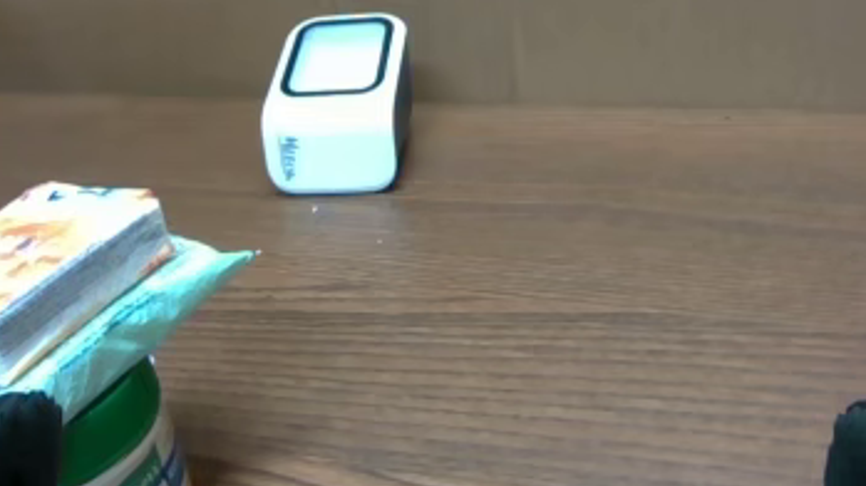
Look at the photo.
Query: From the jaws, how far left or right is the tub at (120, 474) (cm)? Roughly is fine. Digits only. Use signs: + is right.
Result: -11
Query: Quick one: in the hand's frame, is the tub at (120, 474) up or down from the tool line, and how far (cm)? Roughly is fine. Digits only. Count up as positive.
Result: -14
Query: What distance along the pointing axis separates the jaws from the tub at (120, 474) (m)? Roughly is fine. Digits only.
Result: 0.12
